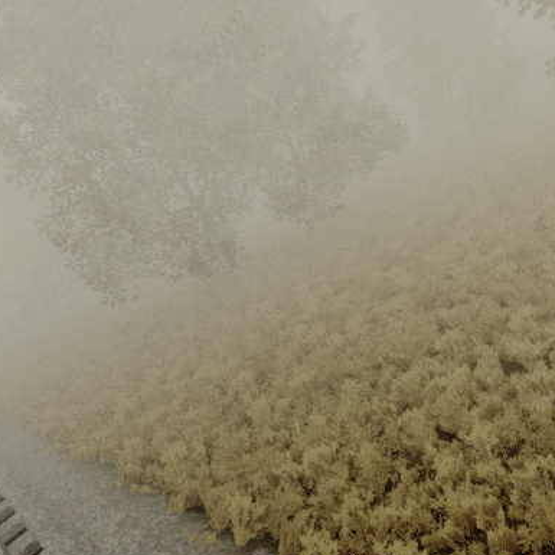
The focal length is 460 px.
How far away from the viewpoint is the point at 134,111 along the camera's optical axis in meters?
20.2

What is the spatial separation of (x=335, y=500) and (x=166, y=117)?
17212mm

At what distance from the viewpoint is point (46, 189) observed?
18.4 meters

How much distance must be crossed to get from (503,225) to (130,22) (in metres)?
19.4

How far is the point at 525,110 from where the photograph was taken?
2865cm

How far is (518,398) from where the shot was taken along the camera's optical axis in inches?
240

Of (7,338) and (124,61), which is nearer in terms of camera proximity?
(124,61)

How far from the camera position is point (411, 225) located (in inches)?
710

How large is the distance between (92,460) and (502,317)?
391 inches

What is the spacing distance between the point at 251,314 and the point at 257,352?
10.7ft

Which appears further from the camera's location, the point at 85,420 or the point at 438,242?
the point at 438,242

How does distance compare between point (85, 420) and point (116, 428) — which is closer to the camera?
point (116, 428)

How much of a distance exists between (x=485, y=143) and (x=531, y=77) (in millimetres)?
22463

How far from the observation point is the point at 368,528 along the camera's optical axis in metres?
5.26

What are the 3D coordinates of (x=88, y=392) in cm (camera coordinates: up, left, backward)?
(-420, 659, -1713)

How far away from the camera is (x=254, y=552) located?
19.4ft

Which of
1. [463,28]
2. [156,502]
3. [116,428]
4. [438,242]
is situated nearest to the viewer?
[156,502]

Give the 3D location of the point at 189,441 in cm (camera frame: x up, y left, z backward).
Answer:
(-362, 186, -1008)

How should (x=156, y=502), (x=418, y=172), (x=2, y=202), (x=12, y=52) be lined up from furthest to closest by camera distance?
1. (x=2, y=202)
2. (x=418, y=172)
3. (x=12, y=52)
4. (x=156, y=502)

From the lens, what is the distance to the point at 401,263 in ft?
44.6

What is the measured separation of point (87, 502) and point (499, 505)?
7.78m

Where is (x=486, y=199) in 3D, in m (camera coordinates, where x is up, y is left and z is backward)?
(2.68, -7.35, -15.61)

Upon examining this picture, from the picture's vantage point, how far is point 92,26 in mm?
21910
